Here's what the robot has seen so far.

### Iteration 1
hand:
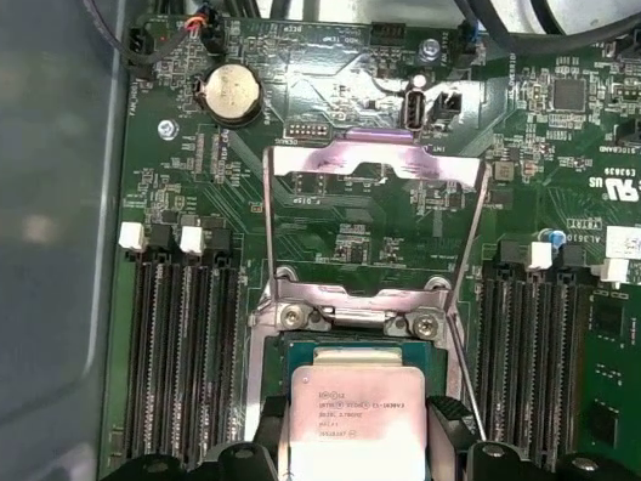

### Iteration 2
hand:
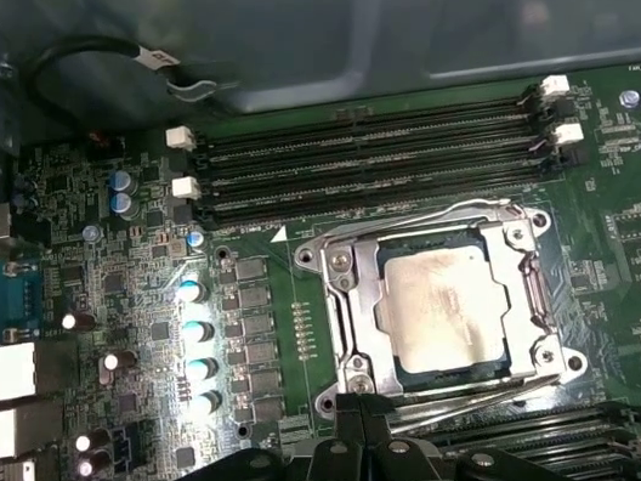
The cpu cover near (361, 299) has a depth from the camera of 18.0cm.
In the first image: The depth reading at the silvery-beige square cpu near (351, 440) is 15.4cm.
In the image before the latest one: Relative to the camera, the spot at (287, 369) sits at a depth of 15.9cm.
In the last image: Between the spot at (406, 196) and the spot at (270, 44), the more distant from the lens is the spot at (406, 196).
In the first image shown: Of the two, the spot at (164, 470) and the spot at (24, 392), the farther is the spot at (24, 392).
